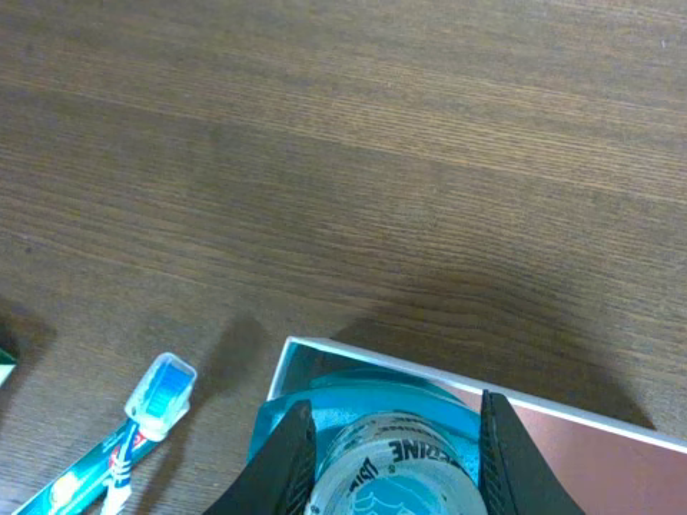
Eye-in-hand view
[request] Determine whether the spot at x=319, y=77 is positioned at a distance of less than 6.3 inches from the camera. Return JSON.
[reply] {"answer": false}
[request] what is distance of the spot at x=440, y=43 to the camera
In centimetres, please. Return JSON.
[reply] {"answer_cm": 30.1}
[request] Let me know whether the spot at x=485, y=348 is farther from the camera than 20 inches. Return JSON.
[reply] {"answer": false}
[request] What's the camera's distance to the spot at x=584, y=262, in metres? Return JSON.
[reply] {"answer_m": 0.262}
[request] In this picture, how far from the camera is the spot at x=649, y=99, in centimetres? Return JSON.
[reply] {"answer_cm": 27.5}
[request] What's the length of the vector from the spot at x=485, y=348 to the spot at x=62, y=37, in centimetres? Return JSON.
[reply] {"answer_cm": 35.8}
